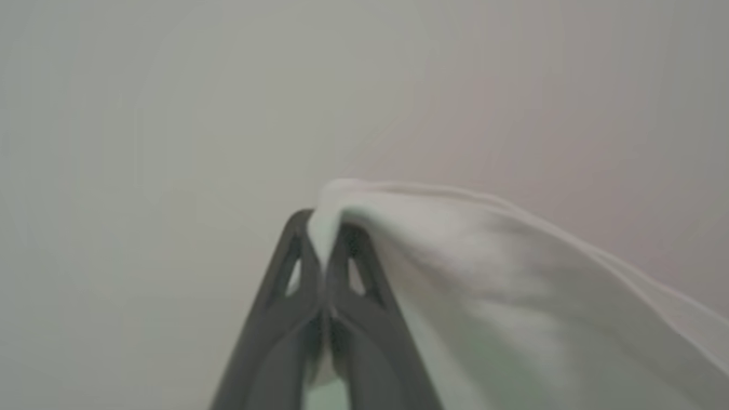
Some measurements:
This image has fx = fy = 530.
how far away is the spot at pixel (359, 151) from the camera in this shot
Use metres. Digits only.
0.256
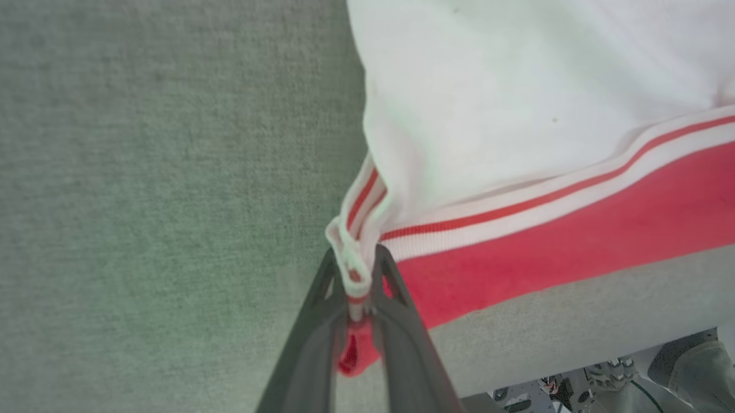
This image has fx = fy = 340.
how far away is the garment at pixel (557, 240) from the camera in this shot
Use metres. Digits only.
0.132
